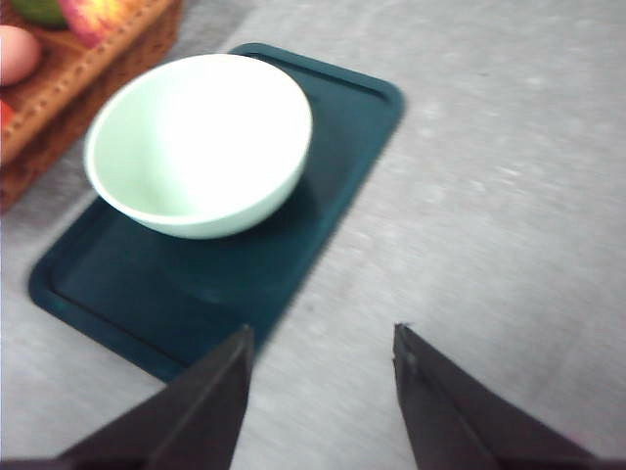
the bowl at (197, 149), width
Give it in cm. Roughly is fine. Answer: 13cm
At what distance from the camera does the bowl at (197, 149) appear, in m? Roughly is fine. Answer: 0.31m
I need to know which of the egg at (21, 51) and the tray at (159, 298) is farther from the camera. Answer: the egg
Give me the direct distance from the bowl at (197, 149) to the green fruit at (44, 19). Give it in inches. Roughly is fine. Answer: 8in
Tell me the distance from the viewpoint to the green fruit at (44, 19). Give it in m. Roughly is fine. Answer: 0.38m
